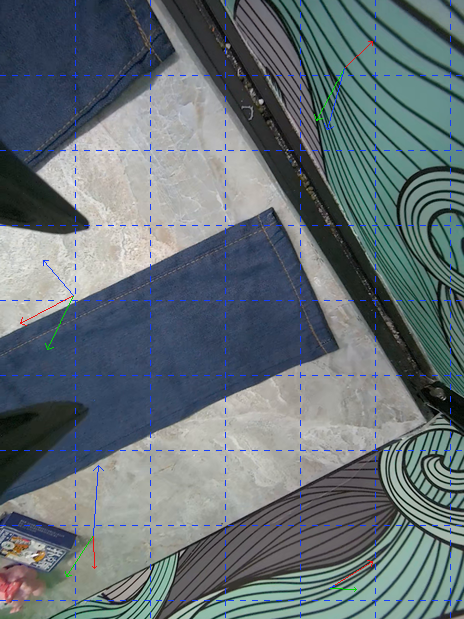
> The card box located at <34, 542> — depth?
About 33.0 cm.
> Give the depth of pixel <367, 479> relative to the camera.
About 35.0 cm.
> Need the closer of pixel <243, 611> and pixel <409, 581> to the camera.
Pixel <409, 581>.
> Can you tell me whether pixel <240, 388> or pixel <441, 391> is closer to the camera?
Pixel <240, 388>.
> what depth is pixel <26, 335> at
About 26.3 cm.
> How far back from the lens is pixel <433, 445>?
About 34.0 cm.
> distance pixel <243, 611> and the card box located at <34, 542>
About 26.8 cm.
